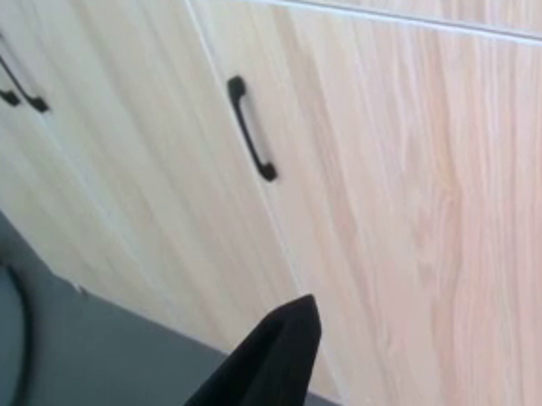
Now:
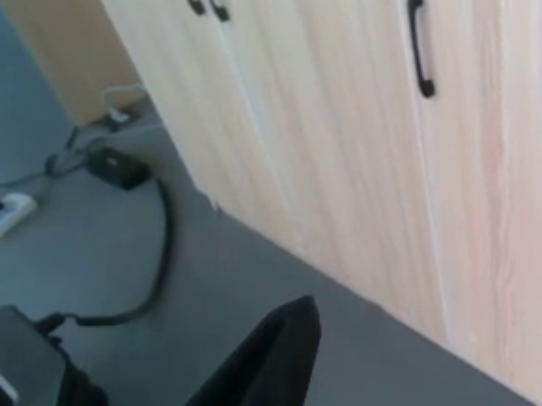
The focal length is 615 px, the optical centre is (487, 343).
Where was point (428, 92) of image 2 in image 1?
[270, 176]
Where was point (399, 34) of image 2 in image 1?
[229, 123]
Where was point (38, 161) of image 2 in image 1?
out of view
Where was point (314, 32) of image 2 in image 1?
[142, 121]
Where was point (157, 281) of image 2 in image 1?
[21, 381]
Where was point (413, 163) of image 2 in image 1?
[271, 241]
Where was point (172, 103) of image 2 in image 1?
[6, 192]
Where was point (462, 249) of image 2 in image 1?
[338, 318]
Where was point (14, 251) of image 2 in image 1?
out of view
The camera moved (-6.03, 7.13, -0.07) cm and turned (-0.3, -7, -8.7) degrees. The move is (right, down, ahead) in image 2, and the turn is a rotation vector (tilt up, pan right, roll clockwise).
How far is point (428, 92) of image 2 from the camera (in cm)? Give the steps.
Same point in image 1: (270, 176)
Lens distortion: small
Without the rotation = (270, 176) rotated by (0.3, 7, 8.7) degrees = (378, 154)
Parallax in y = 154 - 92 = 62 px
Pixels from centre = 154 - 343 = -189 px
Depth = (focal length × move down - pixels from centre × move ahead) / parallax = (615 × 7.13 - (-189) × (-0.07)) / 62 = (4384.95 - 13.23) / 62 = 4371.72 / 62 = 70.5 cm
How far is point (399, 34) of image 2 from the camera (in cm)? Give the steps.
Same point in image 1: (229, 123)
Lens distortion: small
Without the rotation = (229, 123) rotated by (0.3, 7, 8.7) degrees = (347, 98)
Parallax in y = 98 - 34 = 64 px
Pixels from centre = 98 - 343 = -245 px
Depth = (focal length × move down - pixels from centre × move ahead) / parallax = (615 × 7.13 - (-245) × (-0.07)) / 64 = (4384.95 - 17.15) / 64 = 4367.8 / 64 = 68.2 cm
